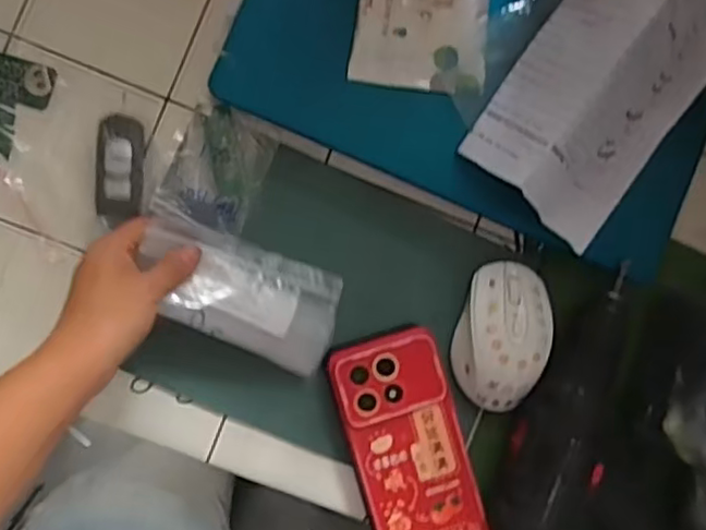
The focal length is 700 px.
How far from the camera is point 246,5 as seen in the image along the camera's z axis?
0.46 metres

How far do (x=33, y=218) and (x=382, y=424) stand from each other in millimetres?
273

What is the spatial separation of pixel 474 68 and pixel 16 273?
339 mm

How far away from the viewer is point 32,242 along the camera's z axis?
0.46 meters

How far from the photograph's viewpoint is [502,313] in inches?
18.91

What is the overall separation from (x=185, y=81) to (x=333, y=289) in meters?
0.18

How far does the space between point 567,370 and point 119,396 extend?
30.4 cm

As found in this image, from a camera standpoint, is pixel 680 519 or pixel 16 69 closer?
pixel 16 69

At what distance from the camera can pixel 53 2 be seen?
1.500 ft

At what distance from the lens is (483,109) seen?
1.559ft

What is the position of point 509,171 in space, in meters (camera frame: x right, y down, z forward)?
(0.100, -0.060, 0.452)

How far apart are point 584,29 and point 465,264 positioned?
0.576ft

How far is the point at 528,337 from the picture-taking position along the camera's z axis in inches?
18.91

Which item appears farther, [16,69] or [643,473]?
[643,473]

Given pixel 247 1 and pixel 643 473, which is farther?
pixel 643 473

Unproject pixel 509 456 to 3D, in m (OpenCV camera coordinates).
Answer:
(0.107, 0.131, 0.493)

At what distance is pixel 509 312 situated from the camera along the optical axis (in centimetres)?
48.1

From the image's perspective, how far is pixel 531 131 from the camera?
0.46m

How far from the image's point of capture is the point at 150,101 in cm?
46.9

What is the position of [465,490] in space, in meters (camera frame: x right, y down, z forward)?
(0.076, 0.153, 0.490)

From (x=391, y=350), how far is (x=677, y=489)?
23.0cm
